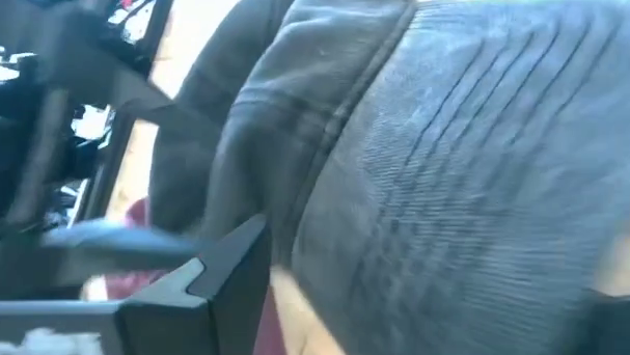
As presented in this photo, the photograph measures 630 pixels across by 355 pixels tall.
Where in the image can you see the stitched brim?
(460, 143)

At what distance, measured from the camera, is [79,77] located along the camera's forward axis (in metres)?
0.125

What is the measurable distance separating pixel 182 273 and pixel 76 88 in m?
0.102

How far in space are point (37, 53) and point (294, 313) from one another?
18.0cm

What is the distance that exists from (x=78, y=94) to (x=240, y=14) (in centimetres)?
9.9

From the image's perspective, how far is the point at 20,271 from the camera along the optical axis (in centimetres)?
12.1

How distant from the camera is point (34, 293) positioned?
12.3 cm

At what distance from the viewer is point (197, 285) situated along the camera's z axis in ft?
0.204

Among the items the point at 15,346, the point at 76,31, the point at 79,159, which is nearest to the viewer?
the point at 15,346

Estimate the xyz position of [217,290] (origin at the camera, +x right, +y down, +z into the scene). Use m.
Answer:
(-0.018, 0.020, 0.061)

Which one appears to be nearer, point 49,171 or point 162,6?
point 49,171

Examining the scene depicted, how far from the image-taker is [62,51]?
12.2cm

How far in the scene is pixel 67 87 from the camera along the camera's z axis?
4.98 inches

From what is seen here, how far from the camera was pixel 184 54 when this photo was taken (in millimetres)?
414

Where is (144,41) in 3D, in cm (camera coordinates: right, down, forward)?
(-23.9, -19.2, 47.0)

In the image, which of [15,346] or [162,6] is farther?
[162,6]

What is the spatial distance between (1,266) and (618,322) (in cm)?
16.9

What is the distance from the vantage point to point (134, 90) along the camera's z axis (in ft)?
0.421
